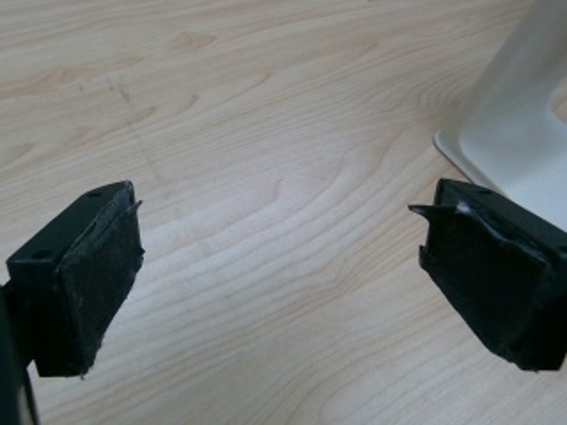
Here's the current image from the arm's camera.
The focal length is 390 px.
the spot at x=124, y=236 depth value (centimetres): 9.5
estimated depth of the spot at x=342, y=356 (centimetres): 19.8
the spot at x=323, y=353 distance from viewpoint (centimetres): 19.8
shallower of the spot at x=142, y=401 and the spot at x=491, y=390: spot at x=142, y=401
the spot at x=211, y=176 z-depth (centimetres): 24.8
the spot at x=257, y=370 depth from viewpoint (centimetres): 18.8
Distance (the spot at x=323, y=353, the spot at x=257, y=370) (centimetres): 3.5
